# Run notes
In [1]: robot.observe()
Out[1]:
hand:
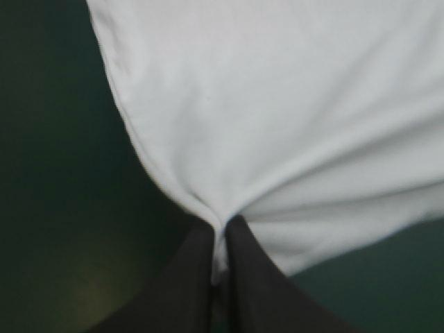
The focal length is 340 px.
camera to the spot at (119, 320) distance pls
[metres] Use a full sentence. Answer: The distance from the camera to the spot at (119, 320) is 0.062 m.
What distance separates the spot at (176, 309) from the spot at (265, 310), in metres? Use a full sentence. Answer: The direct distance between the spot at (176, 309) and the spot at (265, 310) works out to 0.017 m.
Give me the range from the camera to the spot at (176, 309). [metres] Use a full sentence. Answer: Measured from the camera, the spot at (176, 309) is 0.065 m away.
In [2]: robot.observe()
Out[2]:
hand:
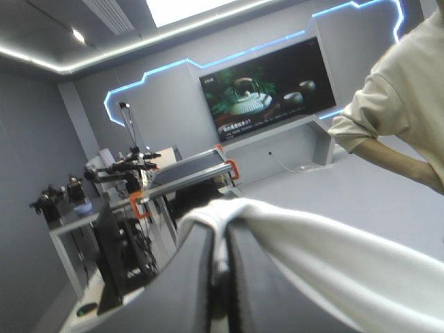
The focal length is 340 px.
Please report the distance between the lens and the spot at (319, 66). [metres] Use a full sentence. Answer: The spot at (319, 66) appears at a camera distance of 5.125 m.
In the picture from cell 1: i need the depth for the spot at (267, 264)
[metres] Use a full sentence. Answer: The distance between the lens and the spot at (267, 264) is 0.084 m.
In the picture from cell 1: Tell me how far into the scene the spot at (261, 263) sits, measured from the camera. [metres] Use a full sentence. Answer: Measured from the camera, the spot at (261, 263) is 0.084 m away.
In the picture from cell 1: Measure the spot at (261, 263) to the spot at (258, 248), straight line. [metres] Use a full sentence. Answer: In the real scene, the spot at (261, 263) and the spot at (258, 248) are separated by 0.009 m, point to point.
